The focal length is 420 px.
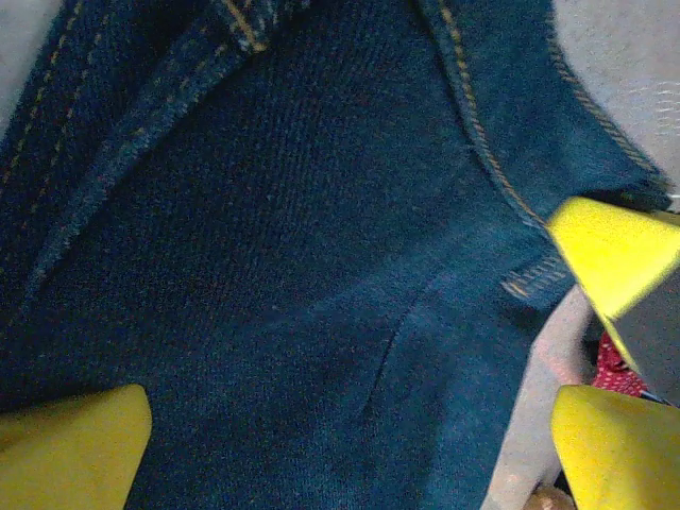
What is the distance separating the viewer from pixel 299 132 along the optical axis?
11.2 cm

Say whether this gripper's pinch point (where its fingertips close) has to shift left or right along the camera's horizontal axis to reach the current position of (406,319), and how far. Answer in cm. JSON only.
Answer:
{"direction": "right", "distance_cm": 2.9}

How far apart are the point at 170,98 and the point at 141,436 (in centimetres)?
7.7

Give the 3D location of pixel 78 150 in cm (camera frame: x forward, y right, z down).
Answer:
(8.3, -5.3, -2.1)

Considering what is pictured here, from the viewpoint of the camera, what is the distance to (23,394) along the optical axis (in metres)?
0.084

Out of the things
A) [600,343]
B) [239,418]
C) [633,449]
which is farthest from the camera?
[600,343]

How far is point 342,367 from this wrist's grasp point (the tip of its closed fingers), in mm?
77

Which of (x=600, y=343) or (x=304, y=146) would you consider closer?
(x=304, y=146)

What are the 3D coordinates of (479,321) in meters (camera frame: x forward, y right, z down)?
(0.218, 0.074, 0.035)

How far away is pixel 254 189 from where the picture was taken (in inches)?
4.27

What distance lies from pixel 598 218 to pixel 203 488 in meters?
0.157

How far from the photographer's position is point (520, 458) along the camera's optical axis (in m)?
0.423

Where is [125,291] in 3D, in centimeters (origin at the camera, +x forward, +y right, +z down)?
(9.2, -4.8, 0.8)

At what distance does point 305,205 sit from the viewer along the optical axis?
0.121 m

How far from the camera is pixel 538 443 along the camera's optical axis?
46.0 centimetres

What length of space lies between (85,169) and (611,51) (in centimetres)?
28.7

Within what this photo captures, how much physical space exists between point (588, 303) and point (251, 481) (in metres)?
0.381

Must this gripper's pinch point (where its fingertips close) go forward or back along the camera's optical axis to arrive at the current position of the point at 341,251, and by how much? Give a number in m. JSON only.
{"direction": "forward", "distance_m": 0.046}

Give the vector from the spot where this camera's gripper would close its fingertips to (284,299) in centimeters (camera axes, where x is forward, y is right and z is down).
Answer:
(3.6, -1.9, -2.0)

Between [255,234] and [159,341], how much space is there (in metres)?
0.036

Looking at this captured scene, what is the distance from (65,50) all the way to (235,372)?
0.094 meters

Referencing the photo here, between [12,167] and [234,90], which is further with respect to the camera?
[234,90]

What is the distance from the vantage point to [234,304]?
0.114 m

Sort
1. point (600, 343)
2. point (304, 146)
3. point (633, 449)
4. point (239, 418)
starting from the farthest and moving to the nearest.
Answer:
point (600, 343) > point (239, 418) > point (304, 146) > point (633, 449)

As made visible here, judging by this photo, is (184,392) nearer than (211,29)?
No

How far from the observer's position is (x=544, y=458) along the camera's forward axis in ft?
1.682

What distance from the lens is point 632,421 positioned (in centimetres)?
7.1
